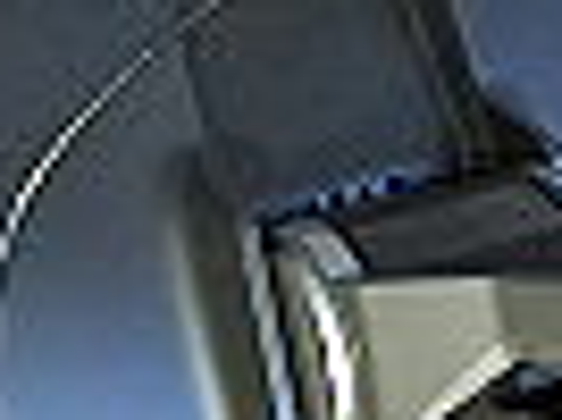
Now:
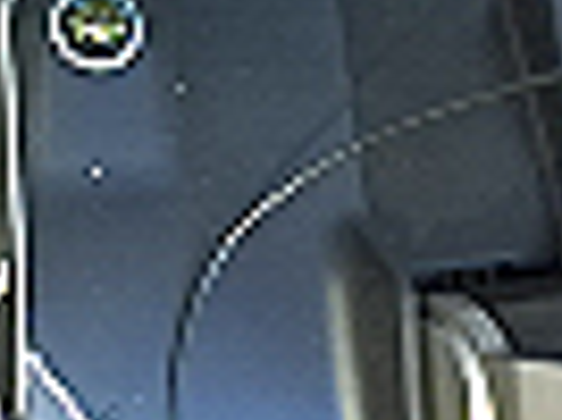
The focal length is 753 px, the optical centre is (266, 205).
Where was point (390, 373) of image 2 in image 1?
[242, 323]
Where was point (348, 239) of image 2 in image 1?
[182, 175]
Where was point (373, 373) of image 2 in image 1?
[224, 326]
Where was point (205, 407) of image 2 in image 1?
[25, 393]
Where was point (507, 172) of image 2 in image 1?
[383, 76]
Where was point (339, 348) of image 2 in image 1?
[184, 302]
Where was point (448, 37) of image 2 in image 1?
out of view
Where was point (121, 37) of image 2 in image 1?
out of view
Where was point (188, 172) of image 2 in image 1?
out of view
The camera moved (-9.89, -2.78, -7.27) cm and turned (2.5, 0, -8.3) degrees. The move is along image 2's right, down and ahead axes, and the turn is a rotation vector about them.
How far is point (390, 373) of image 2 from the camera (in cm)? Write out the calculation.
In image 1: (242, 323)
Lens distortion: small
Without the rotation = (242, 323) rotated by (-2.5, 0, 8.3) degrees = (223, 352)
Disparity in x = 223 − 390 = -167 px
Pixels from centre = 223 − 266 = -43 px
Depth = (focal length × move right − pixels from centre × move ahead) ÷ disparity = (753 × (-9.89) − (-43) × (-7.27)) ÷ (-167) = (-7447.17 − 312.61) ÷ (-167) = -7759.78 ÷ (-167) = 46.5 cm
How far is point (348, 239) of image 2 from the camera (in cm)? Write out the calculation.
In image 1: (182, 175)
Lens distortion: small
Without the rotation = (182, 175) rotated by (-2.5, 0, 8.3) degrees = (185, 196)
Disparity in x = 185 − 348 = -163 px
Pixels from centre = 185 − 266 = -81 px
Depth = (focal length × move right − pixels from centre × move ahead) ÷ disparity = (753 × (-9.89) − (-81) × (-7.27)) ÷ (-163) = (-7447.17 − 588.87) ÷ (-163) = -8036.04 ÷ (-163) = 49.3 cm
